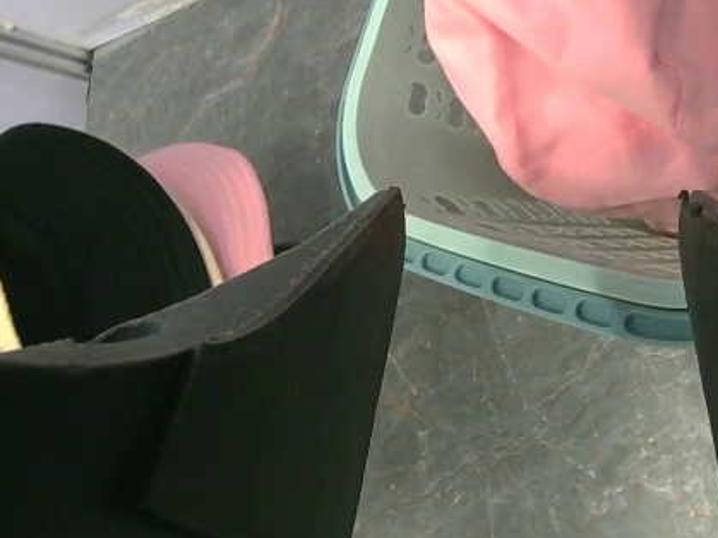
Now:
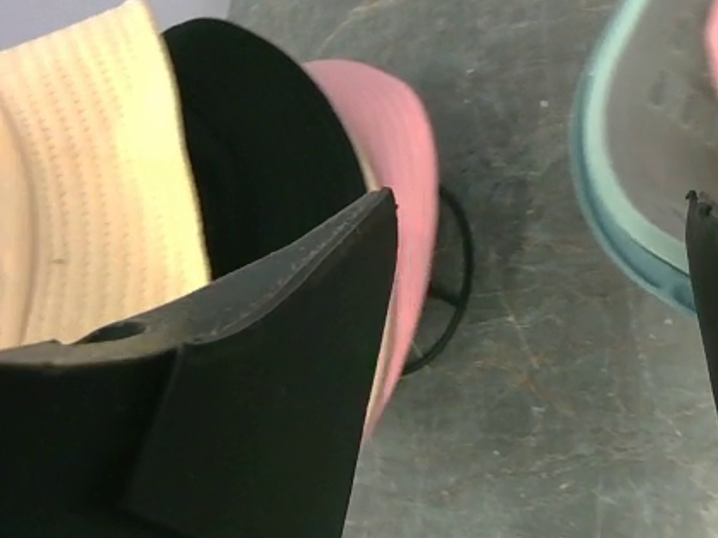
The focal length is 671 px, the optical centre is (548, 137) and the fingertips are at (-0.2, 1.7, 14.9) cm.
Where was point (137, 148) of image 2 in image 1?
out of view
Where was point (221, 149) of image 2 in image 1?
[42, 242]
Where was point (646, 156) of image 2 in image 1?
[409, 159]
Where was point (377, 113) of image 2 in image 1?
[209, 185]
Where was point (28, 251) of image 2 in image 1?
out of view
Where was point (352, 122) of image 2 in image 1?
[182, 197]
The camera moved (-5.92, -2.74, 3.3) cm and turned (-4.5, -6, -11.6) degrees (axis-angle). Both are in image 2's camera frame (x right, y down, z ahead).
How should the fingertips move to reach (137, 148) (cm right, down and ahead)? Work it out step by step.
Match in image 1: out of view, so can't triangulate
Depth ≈ 24.9 cm
Right of the camera = (x − centre x) × depth / focal length = (137 − 548) × 24.9 / 671 = -15.3 cm
Down from the camera = (y − centre y) × depth / focal length = (148 − 137) × 24.9 / 671 = 0.4 cm
From the fingertips = (right, down, depth) − fingertips = (-15.3, 0.4, 24.9) − (-0.2, 1.7, 14.9) = (-15.1, -1.3, 10.0) cm
Is that point where the fingertips would close? no
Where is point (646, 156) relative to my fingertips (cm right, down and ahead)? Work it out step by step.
Match in image 1: (409, 159)
Lens distortion: small
Without the rotation = (409, 159) rotated by (4.5, 6, 11.6) degrees = (484, 86)
Disparity in x = 484 − 646 = -162 px
Pixels from centre = 484 − 548 = -64 px
Depth = (focal length × move right − pixels from centre × move ahead) / disparity = (671 × (-5.92) − (-64) × 3.3) / (-162) = (-3972.32 − (-211.2)) / (-162) = -3761.12 / (-162) = 23.2 cm
Right of the camera = (x − centre x) × depth / focal length = (646 − 548) × 23.2 / 671 = 3.4 cm
Down from the camera = (y − centre y) × depth / focal length = (156 − 137) × 23.2 / 671 = 0.7 cm
From the fingertips = (right, down, depth) − fingertips = (3.4, 0.7, 23.2) − (-0.2, 1.7, 14.9) = (3.6, -1.0, 8.3) cm
Is that point where the fingertips would close? no
